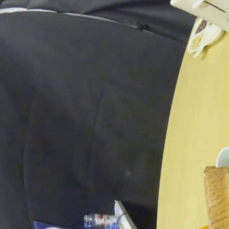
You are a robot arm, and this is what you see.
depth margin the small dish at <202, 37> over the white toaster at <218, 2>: 19.1 cm
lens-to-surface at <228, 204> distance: 9.5 cm
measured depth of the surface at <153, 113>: 90.8 cm
